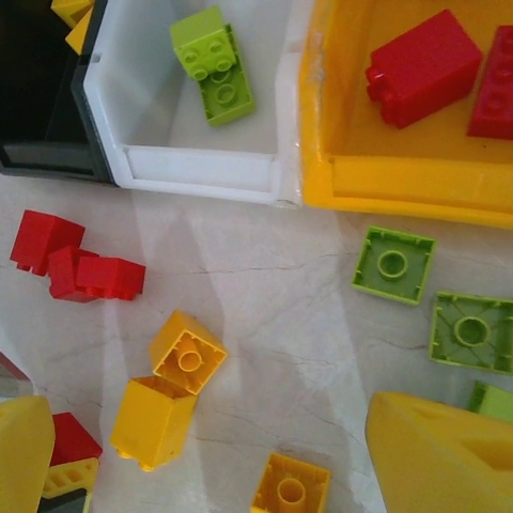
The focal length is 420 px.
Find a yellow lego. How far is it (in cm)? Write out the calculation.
Location: (186, 353)
Endpoints: (157, 333), (212, 374)
Apparent size = √((212 - 157)² + (374 - 333)²) = 69 px
Real size ≈ 4.0 cm
Depth = focal length · real size / apparent size = 420 · 4.0 / 69 = 24.3 cm
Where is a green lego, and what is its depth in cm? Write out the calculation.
Location: (394, 261)
Endpoints: (385, 297), (402, 232)
Apparent size = √((402 - 385)² + (297 - 232)²) = 67 px
Real size ≈ 3.3 cm
Depth = focal length · real size / apparent size = 420 · 3.3 / 67 = 20.7 cm
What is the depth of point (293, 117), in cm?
18.7
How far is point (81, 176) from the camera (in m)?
0.282
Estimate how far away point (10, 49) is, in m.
0.309
